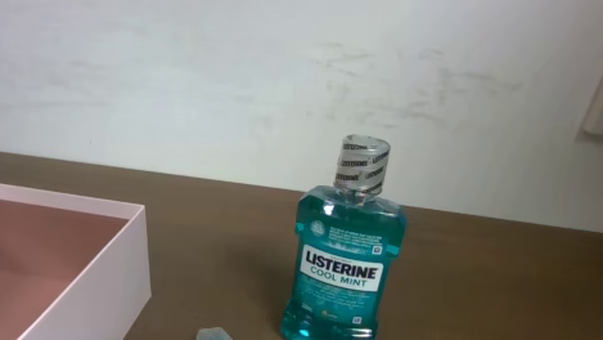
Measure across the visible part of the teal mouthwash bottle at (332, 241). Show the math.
True span ≈ 6.9 cm
Edge pixels: (298, 233), (394, 257)
Apparent span = √((394 - 298)² + (257 - 233)²) = 99 px
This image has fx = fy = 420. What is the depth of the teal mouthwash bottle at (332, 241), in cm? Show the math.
Distance = focal length · true span / apparent span = 420 · 6.9 / 99 = 29.3 cm
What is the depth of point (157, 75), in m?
0.575
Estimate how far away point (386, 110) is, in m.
0.566
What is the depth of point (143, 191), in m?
0.582
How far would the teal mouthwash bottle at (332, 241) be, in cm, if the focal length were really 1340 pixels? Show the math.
Distance = focal length · true span / apparent span = 1340 · 6.9 / 99 = 93.4 cm
